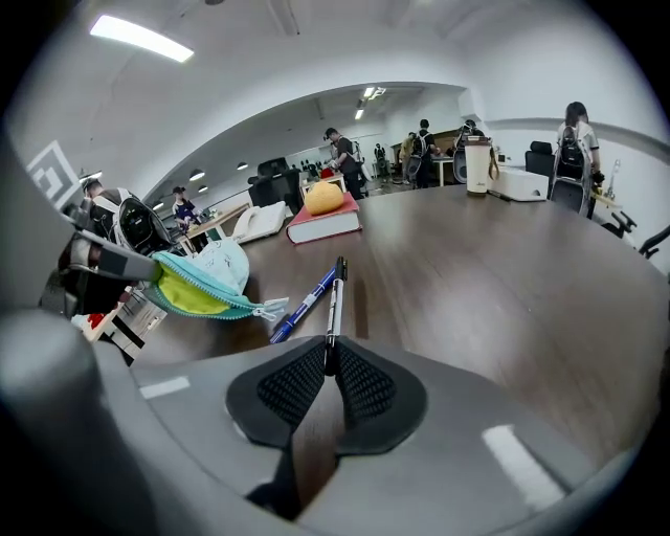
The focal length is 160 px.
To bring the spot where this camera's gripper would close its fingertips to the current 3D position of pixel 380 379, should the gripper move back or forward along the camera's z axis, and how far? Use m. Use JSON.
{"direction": "back", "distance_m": 0.042}

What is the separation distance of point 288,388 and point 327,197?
35.7 centimetres

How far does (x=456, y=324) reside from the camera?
0.395 feet

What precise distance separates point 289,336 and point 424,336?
0.135 metres

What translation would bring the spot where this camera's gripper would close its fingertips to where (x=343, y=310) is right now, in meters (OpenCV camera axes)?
(0.016, 0.003, 0.067)

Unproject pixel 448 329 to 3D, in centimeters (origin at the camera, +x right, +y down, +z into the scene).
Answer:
(10.3, 6.3, 11.9)

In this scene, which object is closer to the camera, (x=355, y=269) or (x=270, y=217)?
(x=355, y=269)

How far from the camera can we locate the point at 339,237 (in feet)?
1.128

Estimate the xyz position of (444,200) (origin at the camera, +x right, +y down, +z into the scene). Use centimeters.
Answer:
(33.0, -18.5, 40.9)

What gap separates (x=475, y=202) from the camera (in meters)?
0.348

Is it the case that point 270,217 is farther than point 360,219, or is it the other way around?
point 270,217

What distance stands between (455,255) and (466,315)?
0.108 m

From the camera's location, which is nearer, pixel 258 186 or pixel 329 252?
pixel 329 252

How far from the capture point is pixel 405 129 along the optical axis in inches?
150.21

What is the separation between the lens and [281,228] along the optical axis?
523 millimetres

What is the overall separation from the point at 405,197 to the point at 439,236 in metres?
0.316

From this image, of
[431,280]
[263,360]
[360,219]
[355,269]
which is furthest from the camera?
[360,219]

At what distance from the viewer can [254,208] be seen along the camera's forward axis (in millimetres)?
577

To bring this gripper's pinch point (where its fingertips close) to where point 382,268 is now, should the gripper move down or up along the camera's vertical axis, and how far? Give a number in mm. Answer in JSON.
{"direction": "up", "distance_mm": 42}

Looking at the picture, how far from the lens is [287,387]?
68 mm

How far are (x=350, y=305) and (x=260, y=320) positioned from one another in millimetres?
119

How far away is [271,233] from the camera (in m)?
0.481

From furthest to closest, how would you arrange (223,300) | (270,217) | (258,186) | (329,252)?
1. (258,186)
2. (270,217)
3. (329,252)
4. (223,300)

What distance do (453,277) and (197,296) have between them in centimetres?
30.3

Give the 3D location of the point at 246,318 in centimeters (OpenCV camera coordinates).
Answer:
(-12.5, 8.1, 19.4)

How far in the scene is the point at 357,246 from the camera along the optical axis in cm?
29.0

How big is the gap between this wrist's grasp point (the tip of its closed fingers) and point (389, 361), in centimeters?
4.9
